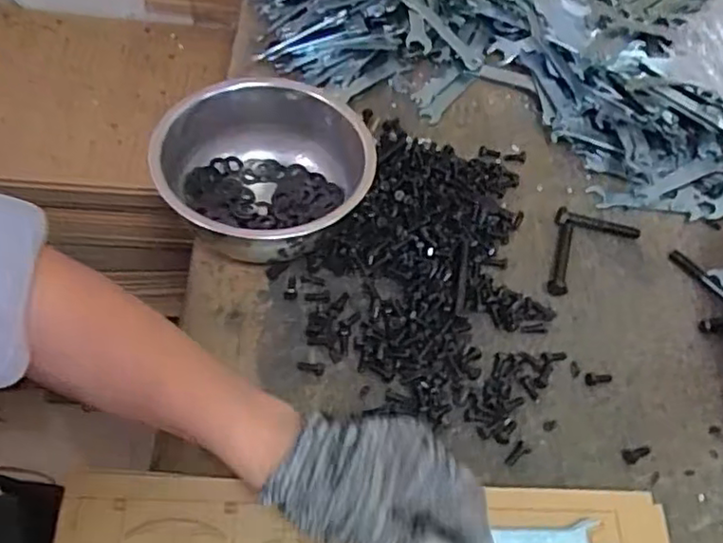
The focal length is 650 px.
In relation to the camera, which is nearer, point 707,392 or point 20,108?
point 707,392

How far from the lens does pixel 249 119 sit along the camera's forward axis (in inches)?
22.32

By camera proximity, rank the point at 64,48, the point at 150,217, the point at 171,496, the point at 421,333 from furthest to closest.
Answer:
the point at 64,48 > the point at 150,217 > the point at 421,333 > the point at 171,496

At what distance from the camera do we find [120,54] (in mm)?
856

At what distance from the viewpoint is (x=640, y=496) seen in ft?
1.435

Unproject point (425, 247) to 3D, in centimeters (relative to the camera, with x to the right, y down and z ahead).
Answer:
(5.3, -2.0, 54.1)

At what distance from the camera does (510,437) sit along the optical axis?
465mm

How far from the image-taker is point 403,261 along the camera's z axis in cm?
53.3

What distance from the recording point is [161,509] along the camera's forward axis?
40.3 cm

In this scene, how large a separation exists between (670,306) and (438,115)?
0.282 metres

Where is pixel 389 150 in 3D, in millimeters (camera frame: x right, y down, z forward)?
(26, -112, 601)

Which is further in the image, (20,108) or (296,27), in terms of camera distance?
(20,108)

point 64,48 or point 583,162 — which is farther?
point 64,48

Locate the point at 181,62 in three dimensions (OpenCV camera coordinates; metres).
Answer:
(-0.242, -0.282, 0.879)

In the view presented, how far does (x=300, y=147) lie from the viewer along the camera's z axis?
57.9 cm

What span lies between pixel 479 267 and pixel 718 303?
0.209 m

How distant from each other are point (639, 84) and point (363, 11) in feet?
0.939

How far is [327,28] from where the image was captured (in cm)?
66.6

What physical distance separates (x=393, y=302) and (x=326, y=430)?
6.78 inches

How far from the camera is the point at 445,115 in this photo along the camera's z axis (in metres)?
0.660

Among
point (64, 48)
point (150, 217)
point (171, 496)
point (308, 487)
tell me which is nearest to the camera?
point (308, 487)

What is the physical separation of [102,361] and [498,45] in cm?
55.0

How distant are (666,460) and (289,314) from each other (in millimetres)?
298
